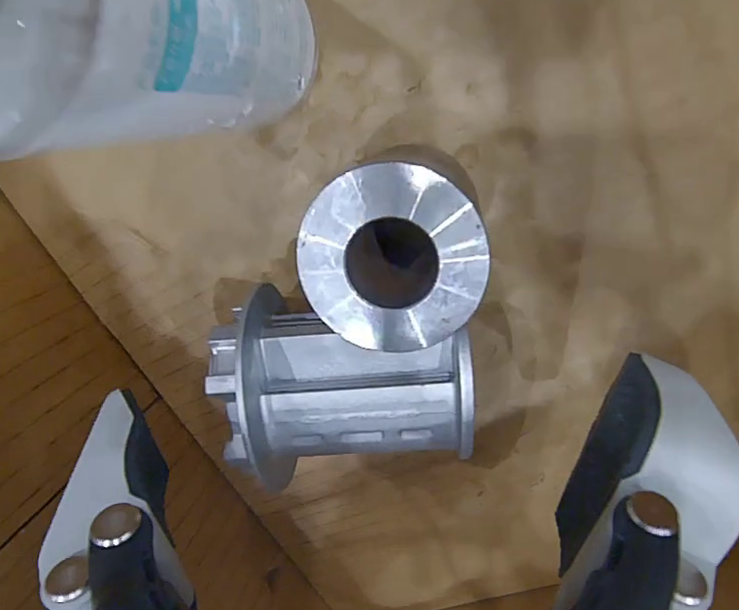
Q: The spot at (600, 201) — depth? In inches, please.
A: 5.3
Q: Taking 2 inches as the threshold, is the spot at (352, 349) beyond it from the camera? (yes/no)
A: yes
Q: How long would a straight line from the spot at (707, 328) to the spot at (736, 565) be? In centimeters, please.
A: 9.2
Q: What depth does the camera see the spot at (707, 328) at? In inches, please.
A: 5.6
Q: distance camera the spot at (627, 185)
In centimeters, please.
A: 13.3
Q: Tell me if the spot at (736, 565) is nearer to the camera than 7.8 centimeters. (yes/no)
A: no
